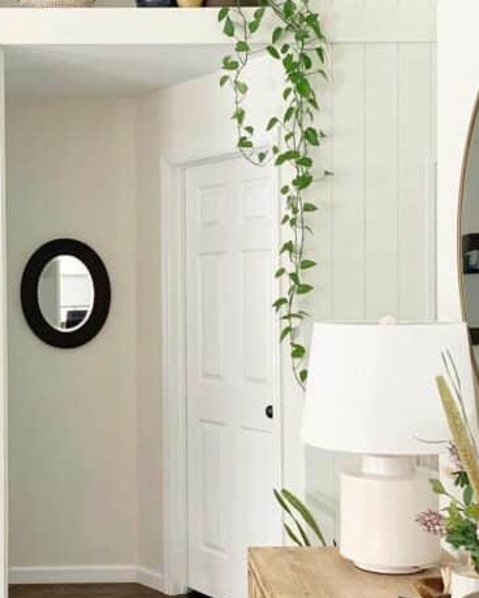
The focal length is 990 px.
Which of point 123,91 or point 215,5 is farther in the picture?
point 123,91

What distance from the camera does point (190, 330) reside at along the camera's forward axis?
15.2 feet

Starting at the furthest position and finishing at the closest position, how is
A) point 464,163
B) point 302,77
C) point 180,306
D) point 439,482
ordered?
point 180,306
point 302,77
point 464,163
point 439,482

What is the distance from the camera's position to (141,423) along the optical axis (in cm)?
490

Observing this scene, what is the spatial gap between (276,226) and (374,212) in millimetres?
398

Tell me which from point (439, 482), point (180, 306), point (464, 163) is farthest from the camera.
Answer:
point (180, 306)

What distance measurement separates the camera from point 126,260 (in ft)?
16.2

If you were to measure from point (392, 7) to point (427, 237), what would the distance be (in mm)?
910

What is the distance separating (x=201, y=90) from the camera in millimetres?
4419

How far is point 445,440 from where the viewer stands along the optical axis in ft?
5.79

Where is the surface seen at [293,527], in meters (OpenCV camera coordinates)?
(0.21, 0.89, 3.91)

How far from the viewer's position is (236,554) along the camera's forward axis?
14.4 feet

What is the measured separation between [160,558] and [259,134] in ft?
6.73

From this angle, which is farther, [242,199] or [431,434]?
[242,199]

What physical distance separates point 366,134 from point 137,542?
7.55ft

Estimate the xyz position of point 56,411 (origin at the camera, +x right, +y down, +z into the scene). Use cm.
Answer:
(-91, 56, 489)

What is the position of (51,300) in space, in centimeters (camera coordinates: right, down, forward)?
(-94, 1, 492)

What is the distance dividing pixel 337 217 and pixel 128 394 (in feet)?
5.15

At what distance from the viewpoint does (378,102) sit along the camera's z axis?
3.98 meters

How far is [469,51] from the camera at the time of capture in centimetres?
201

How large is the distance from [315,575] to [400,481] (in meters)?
0.23

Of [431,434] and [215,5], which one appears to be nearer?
[431,434]

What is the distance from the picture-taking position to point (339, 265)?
3.96 meters
